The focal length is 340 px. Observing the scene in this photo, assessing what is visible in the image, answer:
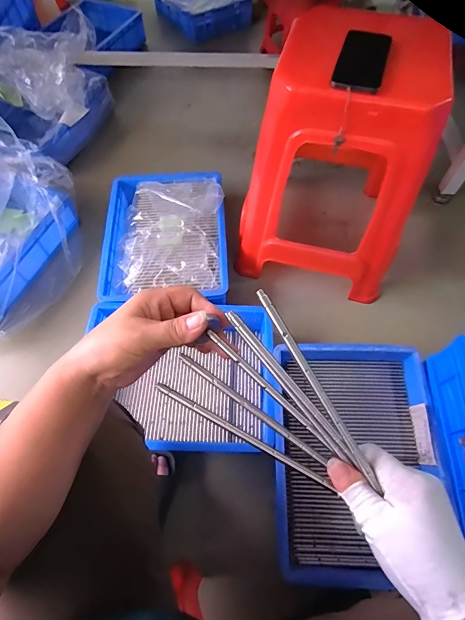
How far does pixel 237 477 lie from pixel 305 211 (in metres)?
0.74

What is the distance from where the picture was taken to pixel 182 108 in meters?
1.22

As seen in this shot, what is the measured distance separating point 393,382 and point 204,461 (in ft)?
1.41

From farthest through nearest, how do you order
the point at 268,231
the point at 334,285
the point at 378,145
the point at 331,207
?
the point at 331,207 → the point at 334,285 → the point at 268,231 → the point at 378,145

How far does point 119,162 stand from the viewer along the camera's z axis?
1.12m

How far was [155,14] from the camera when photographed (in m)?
1.58

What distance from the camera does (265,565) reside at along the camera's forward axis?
0.61m

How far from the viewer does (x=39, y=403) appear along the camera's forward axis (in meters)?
0.28

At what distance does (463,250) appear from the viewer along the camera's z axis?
0.96m

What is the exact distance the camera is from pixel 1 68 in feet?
3.45

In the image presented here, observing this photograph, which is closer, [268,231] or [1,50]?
[268,231]

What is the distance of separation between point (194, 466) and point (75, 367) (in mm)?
513

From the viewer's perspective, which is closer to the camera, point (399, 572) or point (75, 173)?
point (399, 572)

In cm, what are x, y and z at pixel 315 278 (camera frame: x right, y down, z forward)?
(21.0, -7.9, 87.5)

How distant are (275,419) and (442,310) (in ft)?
1.68

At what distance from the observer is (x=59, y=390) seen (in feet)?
0.92

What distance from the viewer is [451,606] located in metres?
0.22

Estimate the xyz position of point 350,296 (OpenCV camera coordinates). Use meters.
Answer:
(0.299, -0.035, 0.871)

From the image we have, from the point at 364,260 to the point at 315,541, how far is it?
1.828ft

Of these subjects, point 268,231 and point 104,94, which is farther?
point 104,94

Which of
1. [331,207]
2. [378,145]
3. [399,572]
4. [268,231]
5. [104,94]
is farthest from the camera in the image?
[104,94]

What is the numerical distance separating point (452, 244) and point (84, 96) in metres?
1.20

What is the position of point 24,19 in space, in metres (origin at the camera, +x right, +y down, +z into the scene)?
(-0.786, -1.101, 1.302)
